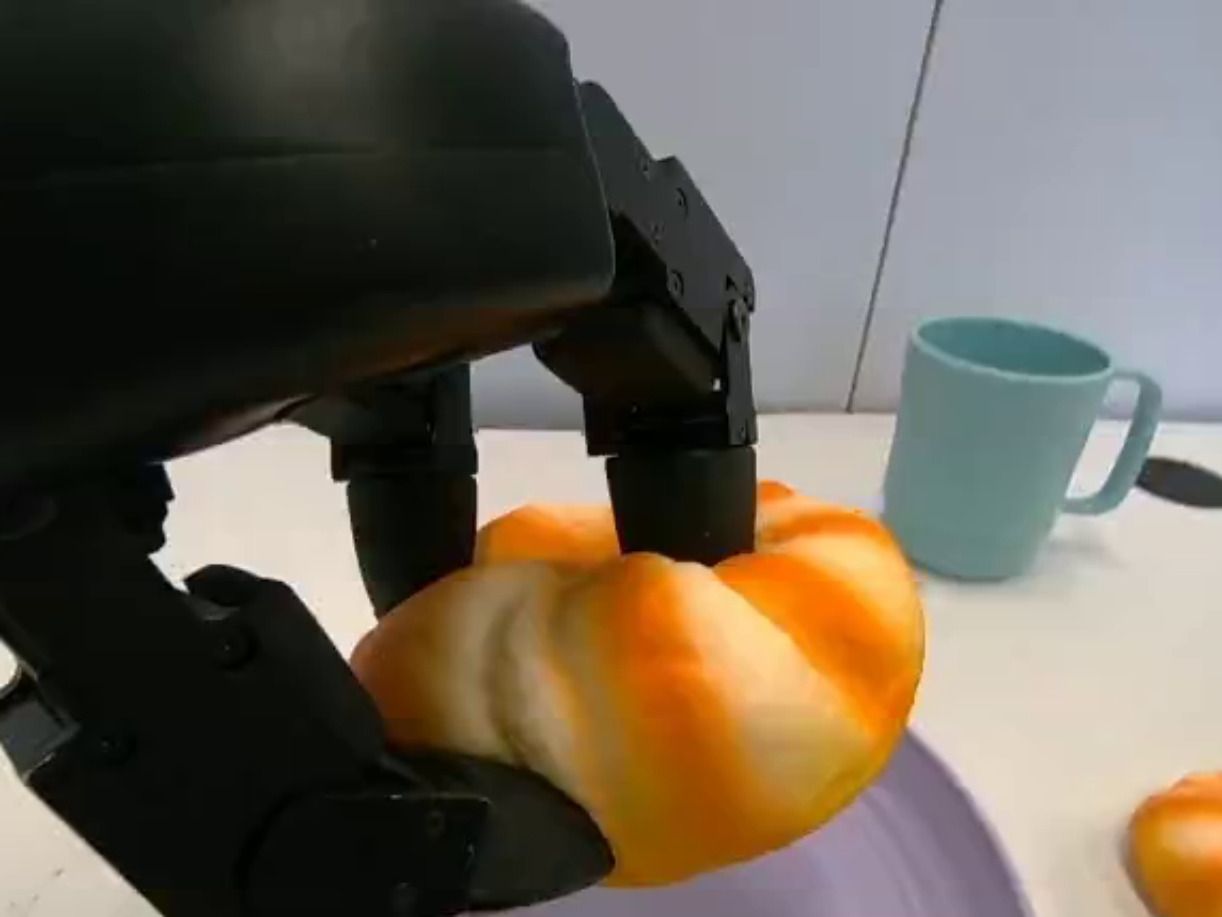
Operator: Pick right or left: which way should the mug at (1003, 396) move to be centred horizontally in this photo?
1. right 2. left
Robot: 2.
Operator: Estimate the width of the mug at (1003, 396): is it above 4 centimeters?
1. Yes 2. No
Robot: 1.
